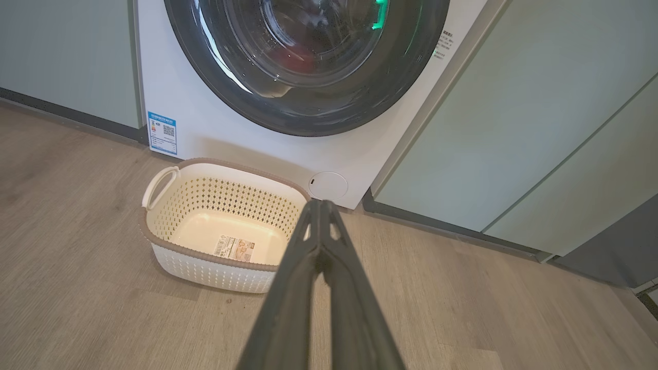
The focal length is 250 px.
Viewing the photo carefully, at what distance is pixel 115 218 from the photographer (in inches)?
21.58

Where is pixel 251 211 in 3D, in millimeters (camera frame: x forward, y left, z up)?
(639, 194, -88)

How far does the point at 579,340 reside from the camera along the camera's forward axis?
76.1cm

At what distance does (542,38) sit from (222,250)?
792 millimetres

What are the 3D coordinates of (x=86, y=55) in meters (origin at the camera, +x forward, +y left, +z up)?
(0.529, 0.533, 0.269)

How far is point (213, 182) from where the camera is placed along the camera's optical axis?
1.925ft

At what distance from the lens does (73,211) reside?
1.736ft

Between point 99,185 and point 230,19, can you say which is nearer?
point 230,19

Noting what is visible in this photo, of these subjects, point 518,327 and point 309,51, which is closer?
point 309,51

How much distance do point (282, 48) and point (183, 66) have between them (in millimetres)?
217

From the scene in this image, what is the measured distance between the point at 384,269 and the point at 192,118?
63.7 centimetres

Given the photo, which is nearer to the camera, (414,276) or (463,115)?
(463,115)

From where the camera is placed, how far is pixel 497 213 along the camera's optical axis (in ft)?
2.62

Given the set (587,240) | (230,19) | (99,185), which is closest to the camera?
(230,19)

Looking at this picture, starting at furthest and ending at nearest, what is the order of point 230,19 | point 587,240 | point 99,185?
1. point 587,240
2. point 99,185
3. point 230,19

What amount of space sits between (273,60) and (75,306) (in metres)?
0.58

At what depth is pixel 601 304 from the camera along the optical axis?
94.2 cm

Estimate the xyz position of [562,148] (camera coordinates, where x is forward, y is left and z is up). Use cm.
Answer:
(63.2, -60.9, 7.4)

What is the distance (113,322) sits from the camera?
16.05 inches

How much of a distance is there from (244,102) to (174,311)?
1.410ft

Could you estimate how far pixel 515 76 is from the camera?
0.52 metres

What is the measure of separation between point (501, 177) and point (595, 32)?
14.69 inches

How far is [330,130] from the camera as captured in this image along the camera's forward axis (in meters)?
0.56
